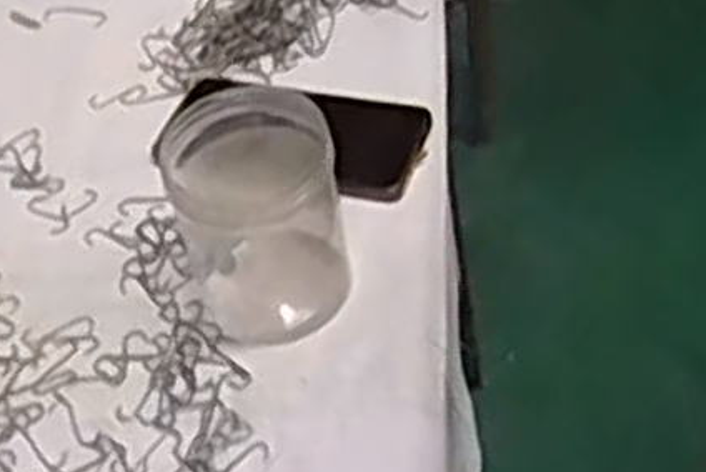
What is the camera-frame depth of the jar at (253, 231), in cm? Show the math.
Edge pixels: (219, 89), (302, 337)
Real size parallel to the image plane: about 14.5 cm
Apparent size = sqrt((302 - 219)^2 + (337 - 89)^2) = 262 px
Focal length: about 1230 px
Distance from the camera = focal length * real size / apparent size = 1230 * 14.5 / 262 = 68.1 cm
